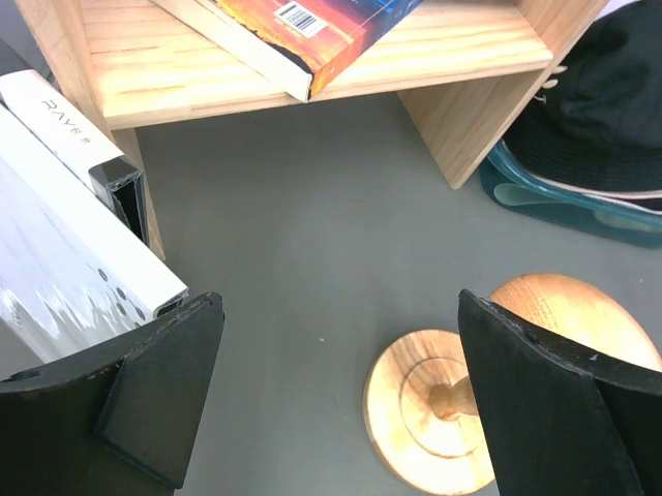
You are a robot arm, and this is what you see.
Query: From the viewpoint of someone looking out from the camera, is the black brim located at (554, 155) on their right or left?
Result: right
Query: Would packing the black brim located at (554, 155) away shrink the tally of items left of the gripper in the camera's view?
Result: no
